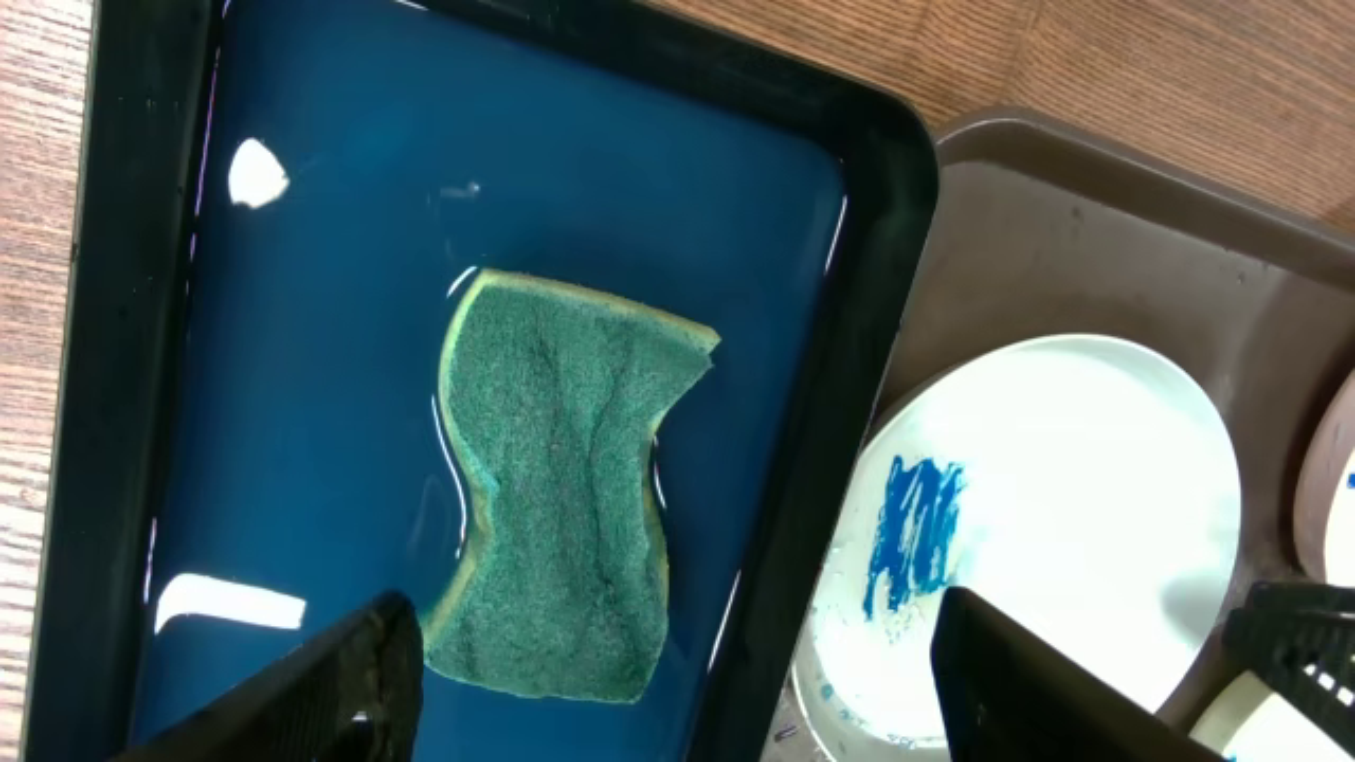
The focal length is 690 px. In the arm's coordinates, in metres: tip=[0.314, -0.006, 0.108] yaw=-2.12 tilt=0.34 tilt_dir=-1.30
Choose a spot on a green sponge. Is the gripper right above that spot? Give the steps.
Green sponge: at (572, 363)
Going straight down, the gripper lands at: (595, 438)
Gap right in the image ~ -0.005 m
Gap up in the image ~ 0.020 m
Image right, in the arm's axes = (cos(yaw), sin(yaw)) = (cos(-2.12), sin(-2.12)) = (-0.522, -0.853)
Image up, in the arm's axes = (-sin(yaw), cos(yaw)) = (0.853, -0.522)
Move = gap right * image right + gap up * image up = -0.005 * (-0.522, -0.853) + 0.020 * (0.853, -0.522) = (0.020, -0.006) m
Goal = tip + move = (0.314, -0.006) + (0.020, -0.006) = (0.334, -0.012) m
Length of the move = sqrt(0.020**2 + (-0.006)**2) = 0.021 m
Lined up (within 0.02 m)? 0.021 >= 0.02, so no
